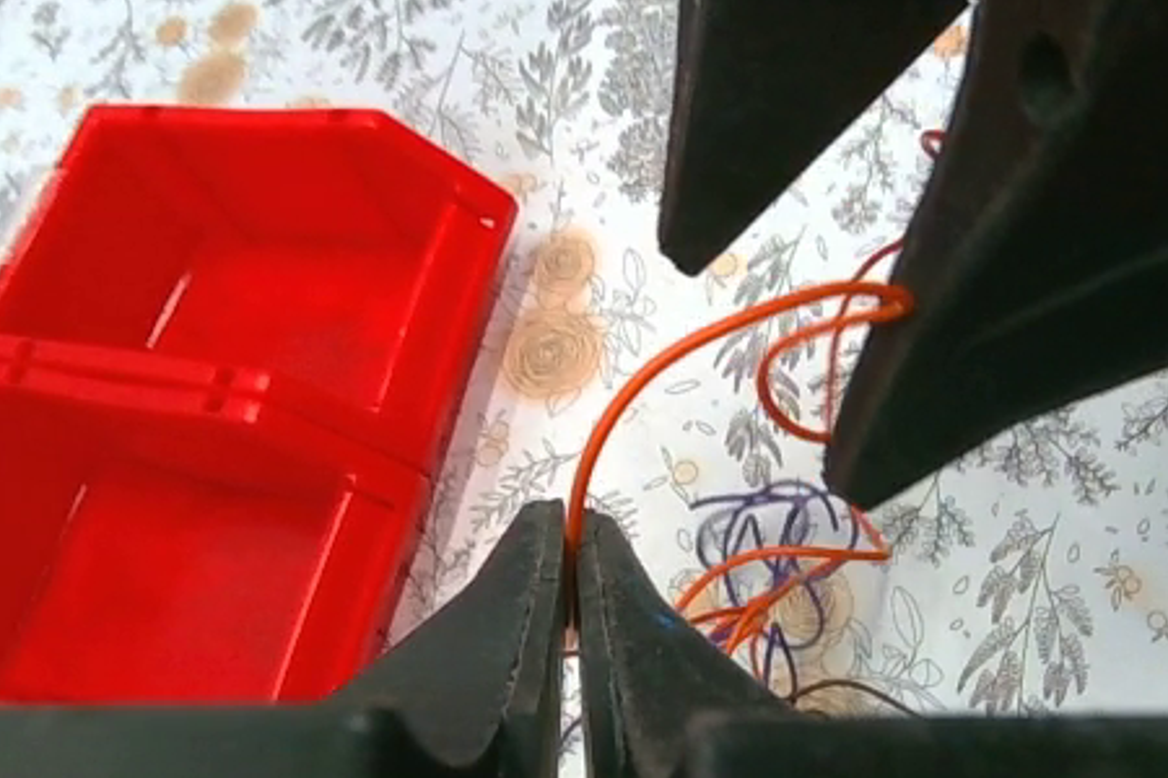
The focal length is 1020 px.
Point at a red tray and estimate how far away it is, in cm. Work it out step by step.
Pixel: (299, 258)
Edges: (44, 201), (486, 314)
Span in pixels = sqrt((486 - 44)^2 + (314 - 201)^2) = 456 px
Physical span ≈ 18.5 cm
Distance = focal length * physical span / span in pixels = 1020 * 18.5 / 456 = 41.4 cm
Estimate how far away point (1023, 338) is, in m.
0.145
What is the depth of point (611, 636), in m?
0.094
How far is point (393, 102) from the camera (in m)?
0.490
